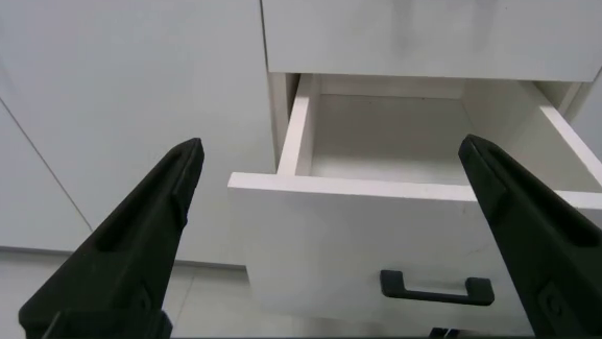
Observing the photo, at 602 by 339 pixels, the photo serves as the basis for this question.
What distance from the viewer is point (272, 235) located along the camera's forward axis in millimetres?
311

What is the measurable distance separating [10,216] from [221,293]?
42.2 centimetres

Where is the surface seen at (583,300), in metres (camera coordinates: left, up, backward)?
(-0.060, -0.028, -0.071)

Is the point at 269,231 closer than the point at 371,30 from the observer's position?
Yes

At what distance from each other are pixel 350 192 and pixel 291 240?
81 millimetres

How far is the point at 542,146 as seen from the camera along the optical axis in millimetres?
408

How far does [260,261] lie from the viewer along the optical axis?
0.34 metres

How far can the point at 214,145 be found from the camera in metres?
0.49

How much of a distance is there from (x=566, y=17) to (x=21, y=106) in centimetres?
67.7

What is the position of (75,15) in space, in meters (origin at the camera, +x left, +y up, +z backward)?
(0.253, 0.173, -0.387)

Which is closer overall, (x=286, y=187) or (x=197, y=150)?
(x=197, y=150)

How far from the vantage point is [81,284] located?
71 millimetres

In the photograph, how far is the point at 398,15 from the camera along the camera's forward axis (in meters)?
0.35

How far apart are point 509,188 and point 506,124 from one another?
462mm

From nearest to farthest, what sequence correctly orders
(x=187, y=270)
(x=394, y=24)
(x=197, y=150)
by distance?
(x=197, y=150) < (x=394, y=24) < (x=187, y=270)

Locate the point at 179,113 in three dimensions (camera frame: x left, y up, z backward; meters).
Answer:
(0.161, 0.075, -0.457)

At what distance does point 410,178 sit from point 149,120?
384 millimetres

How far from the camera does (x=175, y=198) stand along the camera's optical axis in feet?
0.33

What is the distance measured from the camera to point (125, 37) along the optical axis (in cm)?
39.6

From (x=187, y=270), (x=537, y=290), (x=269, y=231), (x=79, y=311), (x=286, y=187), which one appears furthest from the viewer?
(x=187, y=270)

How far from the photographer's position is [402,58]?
0.38 meters

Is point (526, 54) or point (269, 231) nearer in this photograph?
point (269, 231)

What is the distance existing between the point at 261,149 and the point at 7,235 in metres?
0.60
